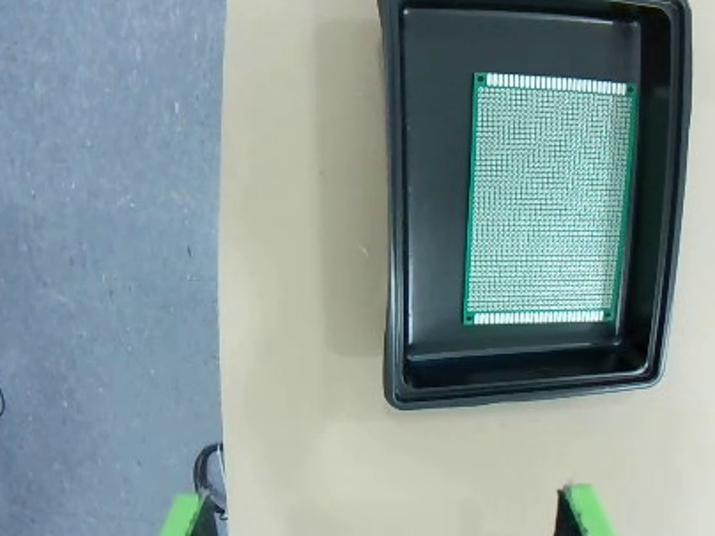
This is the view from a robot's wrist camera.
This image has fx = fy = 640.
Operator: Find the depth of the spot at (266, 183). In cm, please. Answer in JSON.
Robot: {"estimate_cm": 28}
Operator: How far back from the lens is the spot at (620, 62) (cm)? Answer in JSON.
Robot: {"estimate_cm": 27}
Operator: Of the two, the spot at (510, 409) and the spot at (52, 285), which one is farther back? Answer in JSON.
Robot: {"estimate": "spot at (52, 285)"}
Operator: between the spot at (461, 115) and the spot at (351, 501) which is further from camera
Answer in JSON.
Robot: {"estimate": "spot at (351, 501)"}
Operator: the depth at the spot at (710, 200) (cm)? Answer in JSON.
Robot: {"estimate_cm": 29}
